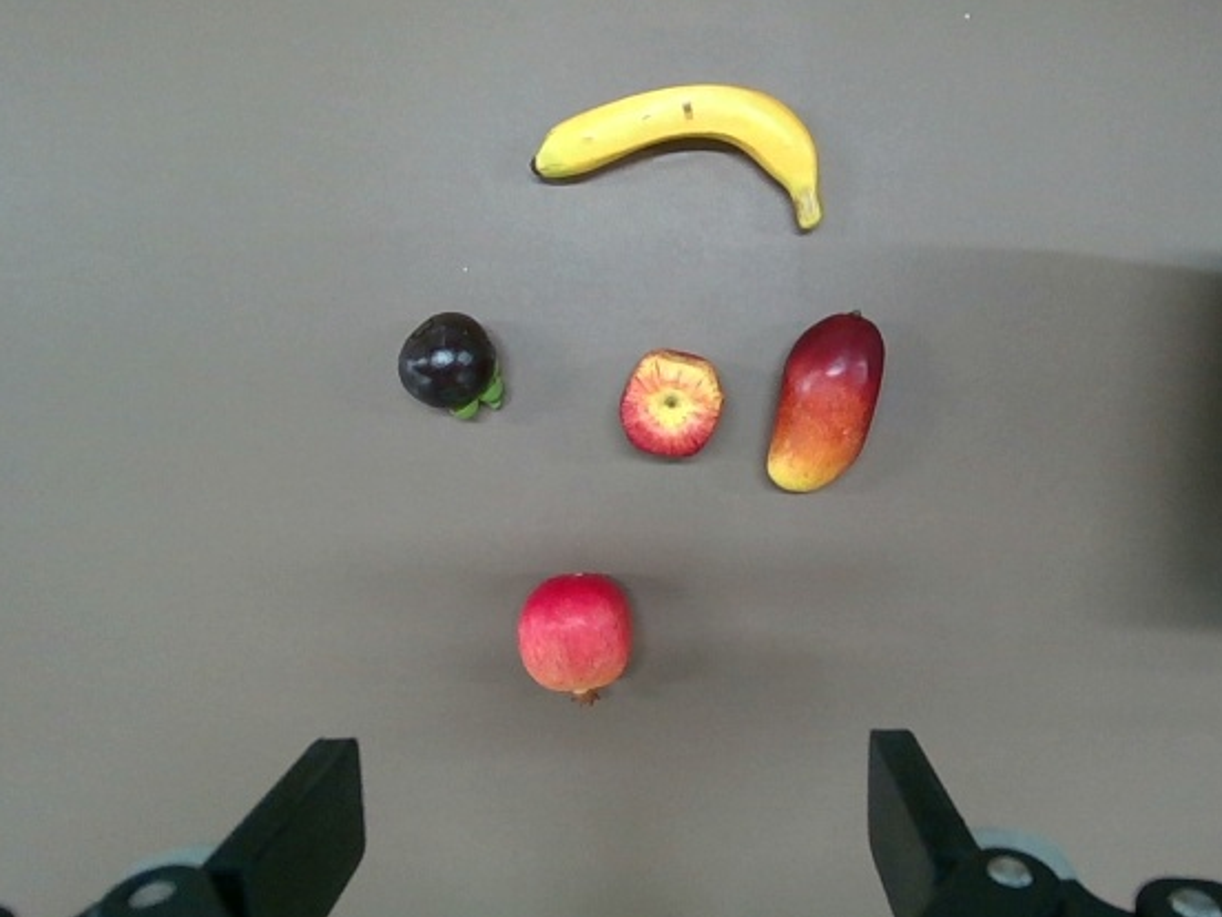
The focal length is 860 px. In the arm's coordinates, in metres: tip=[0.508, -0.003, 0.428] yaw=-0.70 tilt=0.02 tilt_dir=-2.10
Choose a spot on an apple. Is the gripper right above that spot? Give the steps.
Apple: at (671, 404)
Spot straight below the gripper: (657, 459)
Gap right in the image ≈ 0.011 m
Gap up in the image ≈ 0.035 m
Image right, in the arm's axes = (cos(yaw), sin(yaw)) = (cos(-0.70), sin(-0.70)) = (0.765, -0.644)
Image up, in the arm's axes = (-sin(yaw), cos(yaw)) = (0.644, 0.765)
Move = gap right × image right + gap up × image up = 0.011 × (0.765, -0.644) + 0.035 × (0.644, 0.765) = (0.031, 0.020) m
Target = tip + move = (0.508, -0.003) + (0.031, 0.020) = (0.539, 0.017) m
Distance to move = √(0.031² + 0.020²) = 0.037 m
Lined up (within 0.02 m)? 0.037 ≥ 0.02, so no
